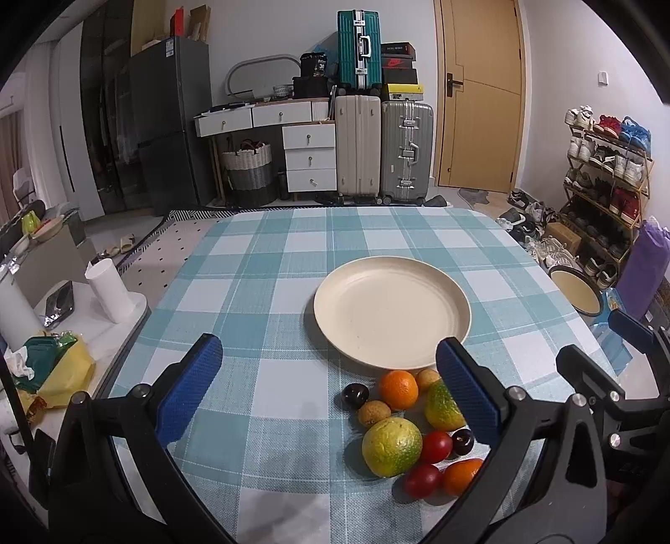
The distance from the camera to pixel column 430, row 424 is 0.2 meters.
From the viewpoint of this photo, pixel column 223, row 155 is 1.8 meters away.
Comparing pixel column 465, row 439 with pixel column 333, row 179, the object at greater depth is pixel column 333, row 179.
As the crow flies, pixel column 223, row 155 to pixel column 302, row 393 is 2.1 meters.
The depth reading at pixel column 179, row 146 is 1.7 meters.
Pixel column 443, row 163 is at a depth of 2.2 meters.
